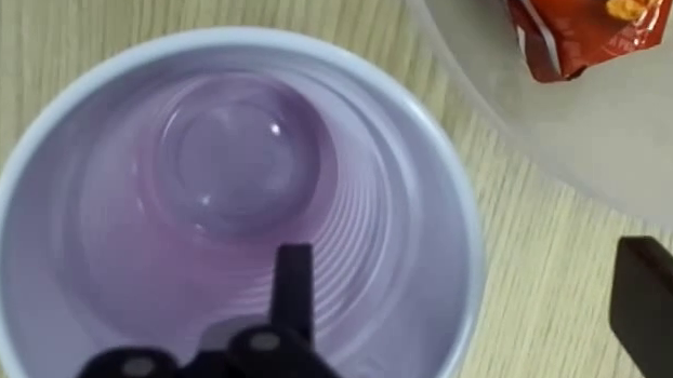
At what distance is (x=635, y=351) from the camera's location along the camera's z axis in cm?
15.5

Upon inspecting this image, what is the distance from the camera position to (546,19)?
22.7cm

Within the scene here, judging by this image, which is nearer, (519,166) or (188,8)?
(188,8)

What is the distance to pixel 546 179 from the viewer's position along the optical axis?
277 millimetres

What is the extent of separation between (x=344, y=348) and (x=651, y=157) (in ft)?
0.43

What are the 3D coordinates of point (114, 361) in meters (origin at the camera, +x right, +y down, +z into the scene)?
(-0.033, 0.025, 0.115)

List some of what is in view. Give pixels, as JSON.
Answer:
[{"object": "purple cup", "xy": [219, 250]}]

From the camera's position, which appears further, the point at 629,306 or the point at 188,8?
the point at 188,8

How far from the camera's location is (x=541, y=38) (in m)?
0.23

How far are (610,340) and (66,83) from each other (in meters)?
0.21

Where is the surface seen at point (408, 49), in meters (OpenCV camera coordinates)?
(0.023, -0.046, 0.260)

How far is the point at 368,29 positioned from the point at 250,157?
5.7 centimetres

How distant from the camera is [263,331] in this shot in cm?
12.3

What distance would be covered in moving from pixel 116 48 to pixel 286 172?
6.6cm

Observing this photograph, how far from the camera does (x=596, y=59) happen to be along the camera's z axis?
0.805 feet

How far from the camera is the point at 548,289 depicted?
287 mm

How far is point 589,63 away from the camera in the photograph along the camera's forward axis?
24.2 centimetres
